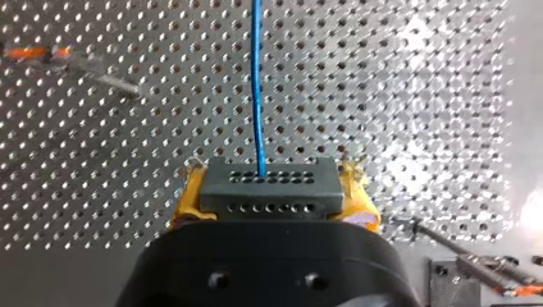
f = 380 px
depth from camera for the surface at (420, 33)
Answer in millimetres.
370 millimetres, roughly.

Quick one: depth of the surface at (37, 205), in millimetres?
The depth is 381 millimetres.

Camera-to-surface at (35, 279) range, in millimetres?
Roughly 385 millimetres from the viewpoint.

